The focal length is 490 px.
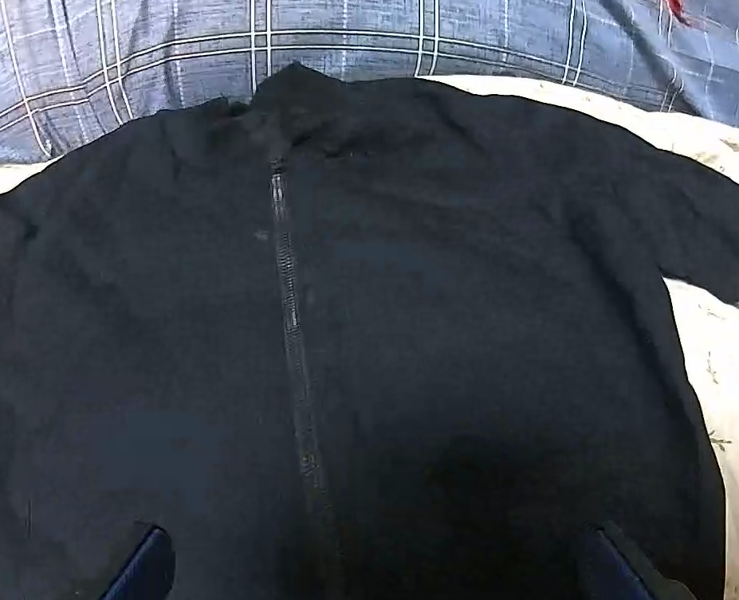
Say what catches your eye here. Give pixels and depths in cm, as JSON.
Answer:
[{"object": "navy jacket", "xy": [310, 369], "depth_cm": 25.7}]

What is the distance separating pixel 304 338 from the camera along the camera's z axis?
0.267 metres

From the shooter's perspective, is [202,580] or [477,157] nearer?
[202,580]

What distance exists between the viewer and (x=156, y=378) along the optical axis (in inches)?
9.66

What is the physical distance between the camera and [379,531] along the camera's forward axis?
8.41 inches

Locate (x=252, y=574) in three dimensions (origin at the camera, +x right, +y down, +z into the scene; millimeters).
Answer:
(-55, 123, 197)

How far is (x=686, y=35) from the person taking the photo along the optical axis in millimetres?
424

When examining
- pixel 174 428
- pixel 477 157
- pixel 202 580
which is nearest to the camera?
pixel 202 580

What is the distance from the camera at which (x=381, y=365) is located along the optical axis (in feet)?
0.853

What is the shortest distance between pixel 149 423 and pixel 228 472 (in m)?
0.051

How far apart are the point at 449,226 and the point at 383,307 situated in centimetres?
7.5

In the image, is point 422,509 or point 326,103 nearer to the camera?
point 422,509

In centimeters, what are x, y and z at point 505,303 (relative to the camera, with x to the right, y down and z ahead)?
(7.8, 0.1, 28.2)

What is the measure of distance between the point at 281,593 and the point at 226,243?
202 mm

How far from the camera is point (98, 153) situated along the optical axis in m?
0.366

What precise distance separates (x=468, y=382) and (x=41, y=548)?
0.247 meters

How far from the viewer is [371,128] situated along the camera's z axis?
1.200 feet

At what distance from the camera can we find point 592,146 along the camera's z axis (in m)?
0.347
